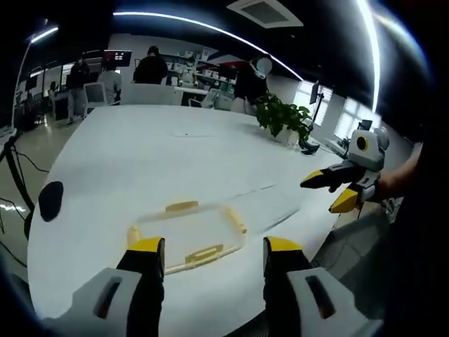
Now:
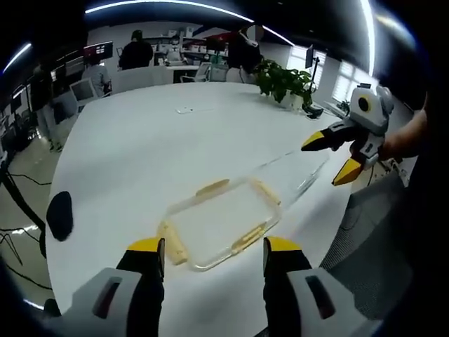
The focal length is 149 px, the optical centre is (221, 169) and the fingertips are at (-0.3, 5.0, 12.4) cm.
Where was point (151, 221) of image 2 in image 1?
[122, 224]
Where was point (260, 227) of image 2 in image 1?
[216, 248]
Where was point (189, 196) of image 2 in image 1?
[159, 209]
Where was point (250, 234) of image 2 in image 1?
[203, 252]
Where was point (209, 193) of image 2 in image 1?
[177, 211]
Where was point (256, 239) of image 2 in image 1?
[213, 259]
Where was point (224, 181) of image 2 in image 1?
[193, 203]
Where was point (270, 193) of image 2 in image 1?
[237, 221]
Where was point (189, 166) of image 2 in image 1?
[168, 184]
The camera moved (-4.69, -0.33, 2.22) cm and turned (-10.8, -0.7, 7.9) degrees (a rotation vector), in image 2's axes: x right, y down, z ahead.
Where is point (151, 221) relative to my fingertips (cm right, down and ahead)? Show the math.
Same point in image 1: (122, 224)
Lens distortion: too large to triangulate
Depth ~ 19.7 cm
Right of the camera ~ -10.5 cm
Down from the camera ~ 7.8 cm
From the fingertips = (right, down, depth) - fingertips = (-10.5, 7.8, 19.7) - (-0.3, 5.0, 12.4) = (-10.2, 2.8, 7.3) cm
If I closed now, would that point be between the fingertips? no
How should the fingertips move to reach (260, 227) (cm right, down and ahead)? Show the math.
Same point in image 1: (216, 248)
Lens distortion: too large to triangulate
Depth ~ 18.9 cm
Right of the camera ~ 5.4 cm
Down from the camera ~ 8.0 cm
From the fingertips = (right, down, depth) - fingertips = (5.4, 8.0, 18.9) - (-0.3, 5.0, 12.4) = (5.7, 3.0, 6.5) cm
If I closed now, would that point be between the fingertips? no
